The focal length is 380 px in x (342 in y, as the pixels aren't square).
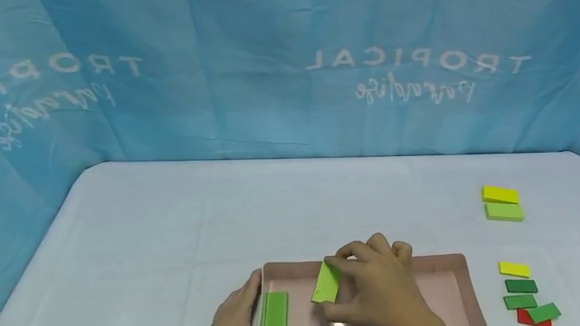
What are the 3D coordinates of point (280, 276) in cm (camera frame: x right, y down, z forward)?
(-1.2, 18.8, 60.3)

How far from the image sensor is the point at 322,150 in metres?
0.753

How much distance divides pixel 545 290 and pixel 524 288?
3.0cm

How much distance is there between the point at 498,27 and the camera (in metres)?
0.537

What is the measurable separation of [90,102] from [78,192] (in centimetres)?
18.7

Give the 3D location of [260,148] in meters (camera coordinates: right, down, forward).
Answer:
(-0.056, -0.032, 0.764)

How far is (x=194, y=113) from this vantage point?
0.703 m

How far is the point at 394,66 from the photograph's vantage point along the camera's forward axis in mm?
636

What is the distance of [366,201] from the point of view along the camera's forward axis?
68.2cm

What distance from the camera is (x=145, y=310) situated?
1.976 ft

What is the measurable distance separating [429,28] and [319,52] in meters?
0.183

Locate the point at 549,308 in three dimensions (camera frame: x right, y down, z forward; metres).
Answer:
(0.373, 0.233, 0.527)

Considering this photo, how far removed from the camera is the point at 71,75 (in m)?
0.641

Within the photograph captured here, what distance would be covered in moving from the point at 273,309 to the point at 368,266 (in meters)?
0.179

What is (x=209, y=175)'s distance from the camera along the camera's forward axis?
0.763 meters

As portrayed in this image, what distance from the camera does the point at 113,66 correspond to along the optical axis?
620 mm

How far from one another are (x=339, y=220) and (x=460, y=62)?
1.182 feet
